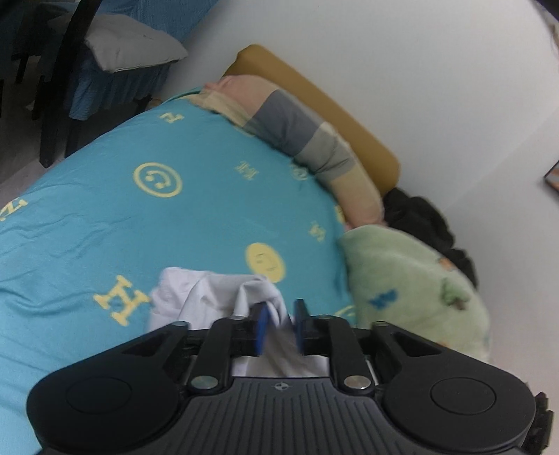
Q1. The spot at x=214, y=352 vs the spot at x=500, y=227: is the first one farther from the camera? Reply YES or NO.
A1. NO.

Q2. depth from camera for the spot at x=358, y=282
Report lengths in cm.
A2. About 49.0 cm.

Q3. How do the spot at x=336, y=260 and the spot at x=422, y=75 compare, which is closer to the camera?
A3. The spot at x=336, y=260 is in front.

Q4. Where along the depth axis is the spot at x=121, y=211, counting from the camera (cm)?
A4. Estimated at 26.9 cm.

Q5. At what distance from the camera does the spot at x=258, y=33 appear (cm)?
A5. About 81.1 cm.

